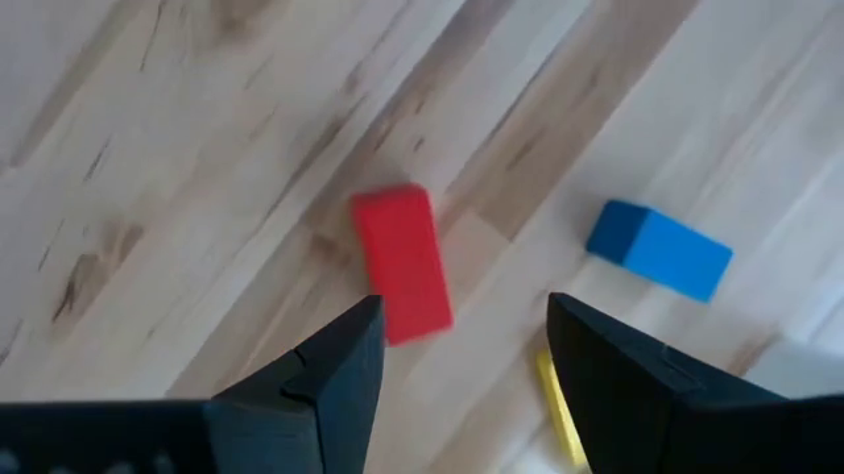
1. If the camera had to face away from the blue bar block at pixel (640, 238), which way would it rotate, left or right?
left
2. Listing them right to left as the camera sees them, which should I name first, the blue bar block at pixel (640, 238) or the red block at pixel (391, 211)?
the blue bar block
